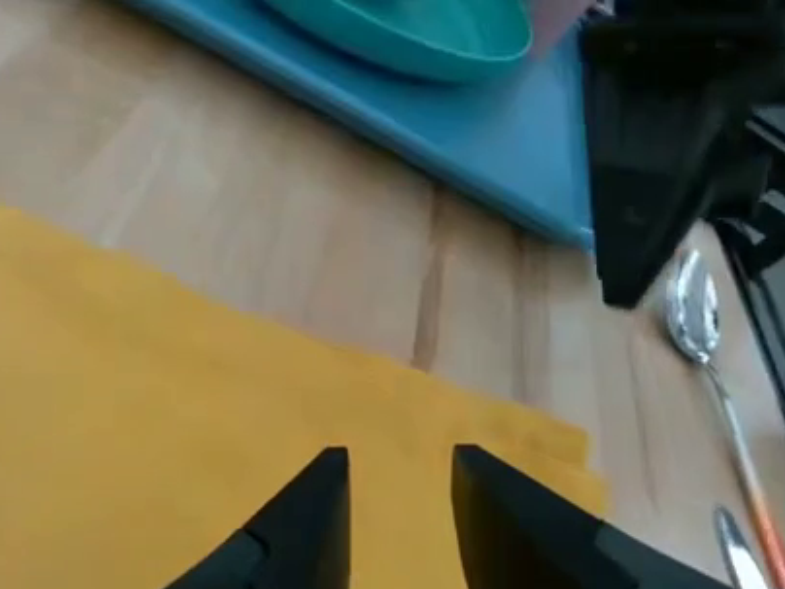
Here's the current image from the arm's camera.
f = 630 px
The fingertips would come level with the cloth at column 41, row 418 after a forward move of 5 centimetres.
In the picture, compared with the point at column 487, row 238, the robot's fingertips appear lower.
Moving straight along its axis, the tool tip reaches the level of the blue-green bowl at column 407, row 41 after 27 centimetres.
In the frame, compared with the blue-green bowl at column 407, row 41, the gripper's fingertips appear lower.
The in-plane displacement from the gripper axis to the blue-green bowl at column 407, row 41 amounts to 3 centimetres right and 10 centimetres up.
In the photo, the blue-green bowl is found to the right of the gripper.
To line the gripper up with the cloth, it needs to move 9 centimetres left.
